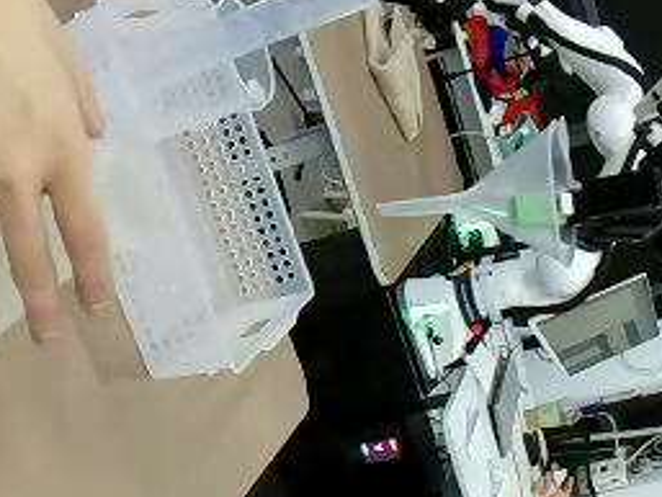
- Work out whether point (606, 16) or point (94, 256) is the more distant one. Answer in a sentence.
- Of point (606, 16) and point (94, 256), the camera is farther from point (606, 16).
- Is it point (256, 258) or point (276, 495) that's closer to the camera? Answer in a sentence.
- Looking at point (256, 258) and point (276, 495), what sits nearer the lens is point (256, 258).
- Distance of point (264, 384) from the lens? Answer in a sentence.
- The distance between the lens and point (264, 384) is 0.87 m.
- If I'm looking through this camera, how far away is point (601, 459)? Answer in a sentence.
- The camera is separated from point (601, 459) by 4.53 m.
